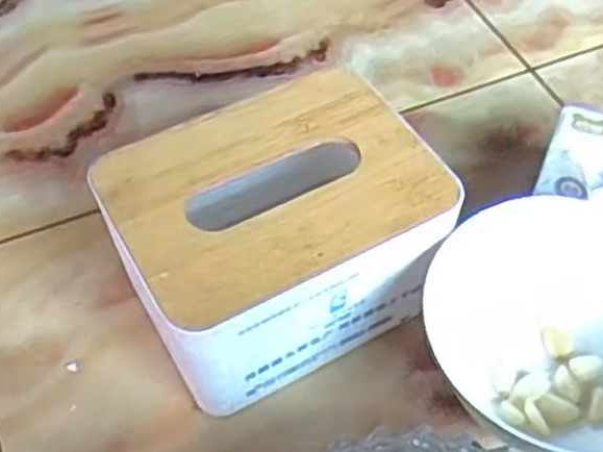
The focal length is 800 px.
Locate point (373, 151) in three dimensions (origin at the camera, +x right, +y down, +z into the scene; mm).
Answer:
(37, -38, 405)

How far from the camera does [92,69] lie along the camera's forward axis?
0.586 metres

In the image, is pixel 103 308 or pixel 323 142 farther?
pixel 103 308

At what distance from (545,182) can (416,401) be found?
13.6cm

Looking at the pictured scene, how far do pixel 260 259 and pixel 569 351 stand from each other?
174 millimetres

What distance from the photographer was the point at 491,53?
593 millimetres

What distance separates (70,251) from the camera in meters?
0.486

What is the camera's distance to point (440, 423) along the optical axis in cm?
41.2

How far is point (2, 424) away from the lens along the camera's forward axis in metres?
0.418

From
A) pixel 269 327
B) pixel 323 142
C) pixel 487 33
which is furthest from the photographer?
pixel 487 33

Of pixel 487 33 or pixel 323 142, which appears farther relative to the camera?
pixel 487 33

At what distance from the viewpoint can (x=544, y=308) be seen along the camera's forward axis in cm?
42.6

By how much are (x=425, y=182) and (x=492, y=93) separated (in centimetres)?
20.4

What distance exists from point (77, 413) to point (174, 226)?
0.395 ft

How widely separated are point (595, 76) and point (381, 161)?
25.8cm

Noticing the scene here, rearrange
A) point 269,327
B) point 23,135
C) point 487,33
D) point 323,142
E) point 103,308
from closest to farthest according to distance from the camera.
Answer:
point 269,327 → point 323,142 → point 103,308 → point 23,135 → point 487,33

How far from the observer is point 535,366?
1.346 feet

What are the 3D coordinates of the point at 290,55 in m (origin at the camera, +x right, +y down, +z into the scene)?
(-0.008, -0.126, 0.594)

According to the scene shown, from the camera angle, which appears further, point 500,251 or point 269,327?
point 500,251

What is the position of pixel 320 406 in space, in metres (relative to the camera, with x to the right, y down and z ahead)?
(0.010, 0.096, 0.423)

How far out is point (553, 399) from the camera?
0.392m

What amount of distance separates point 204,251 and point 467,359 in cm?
15.1

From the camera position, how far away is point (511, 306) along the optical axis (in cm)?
42.7
